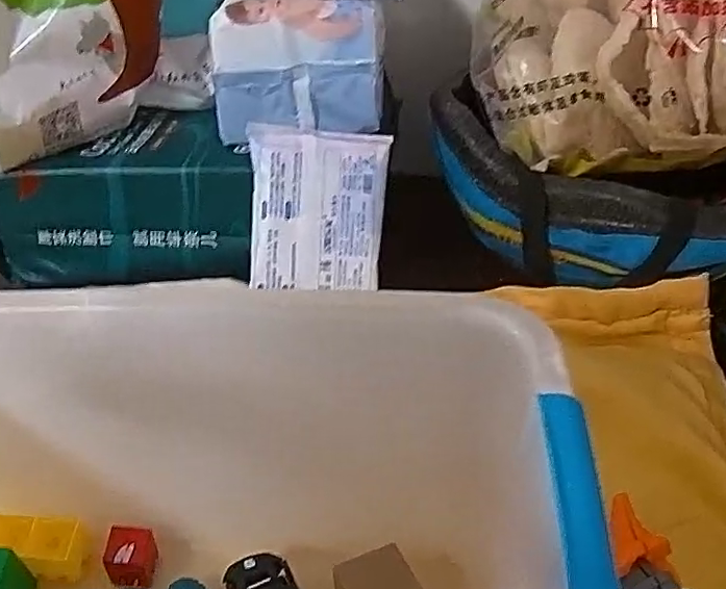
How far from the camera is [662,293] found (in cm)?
40.8

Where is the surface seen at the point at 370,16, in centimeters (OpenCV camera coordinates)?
(0.2, -15.9, 42.3)

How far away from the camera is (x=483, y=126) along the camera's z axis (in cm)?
44.8

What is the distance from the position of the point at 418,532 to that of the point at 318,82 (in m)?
0.264

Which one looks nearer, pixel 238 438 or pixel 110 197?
pixel 238 438

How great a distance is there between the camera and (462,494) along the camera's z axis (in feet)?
0.940

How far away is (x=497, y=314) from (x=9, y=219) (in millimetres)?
370

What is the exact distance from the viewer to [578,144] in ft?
1.354

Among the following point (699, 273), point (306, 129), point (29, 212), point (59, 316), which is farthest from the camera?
point (29, 212)

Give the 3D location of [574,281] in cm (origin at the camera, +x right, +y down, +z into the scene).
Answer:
(11.9, -0.9, 42.8)

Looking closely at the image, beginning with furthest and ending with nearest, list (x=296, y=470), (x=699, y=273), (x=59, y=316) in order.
1. (x=699, y=273)
2. (x=296, y=470)
3. (x=59, y=316)

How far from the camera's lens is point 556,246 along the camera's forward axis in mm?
422

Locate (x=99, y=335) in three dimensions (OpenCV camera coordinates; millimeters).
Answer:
(-95, 13, 269)

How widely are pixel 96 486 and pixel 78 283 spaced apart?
22.7 centimetres

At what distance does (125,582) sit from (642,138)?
1.138 ft

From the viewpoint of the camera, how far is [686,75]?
0.385 m

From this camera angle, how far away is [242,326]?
0.264 metres

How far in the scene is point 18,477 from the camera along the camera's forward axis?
12.20 inches

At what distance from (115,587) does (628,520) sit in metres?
0.221

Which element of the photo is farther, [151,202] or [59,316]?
[151,202]

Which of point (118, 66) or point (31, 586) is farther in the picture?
point (118, 66)

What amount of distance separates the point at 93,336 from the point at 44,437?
0.061 metres

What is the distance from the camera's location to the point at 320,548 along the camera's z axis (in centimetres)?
31.8
